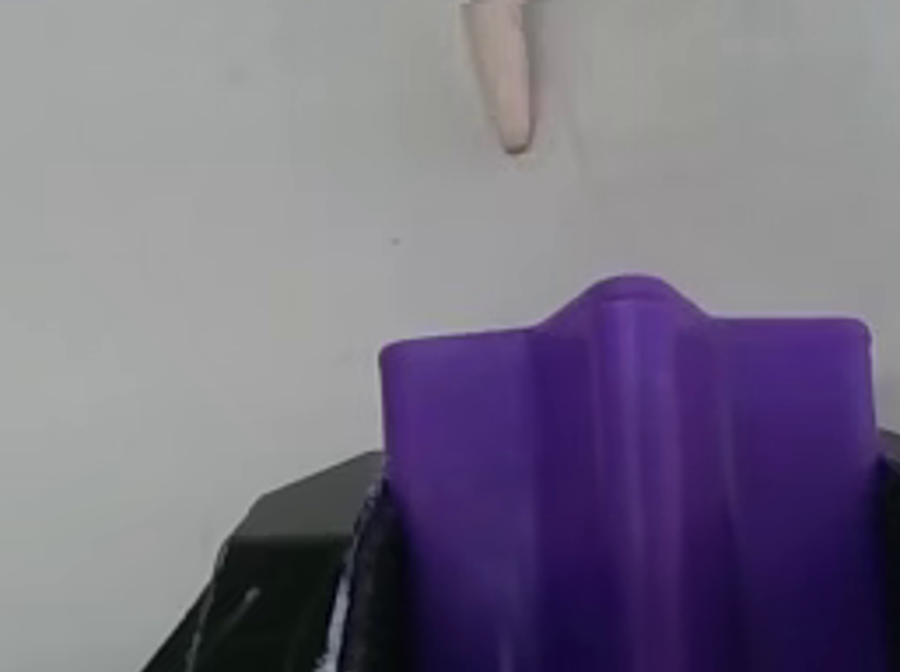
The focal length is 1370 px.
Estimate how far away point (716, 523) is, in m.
0.08
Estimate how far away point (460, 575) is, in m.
0.09
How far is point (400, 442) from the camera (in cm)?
8.9
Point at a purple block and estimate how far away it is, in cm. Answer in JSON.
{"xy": [628, 481], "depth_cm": 8.2}
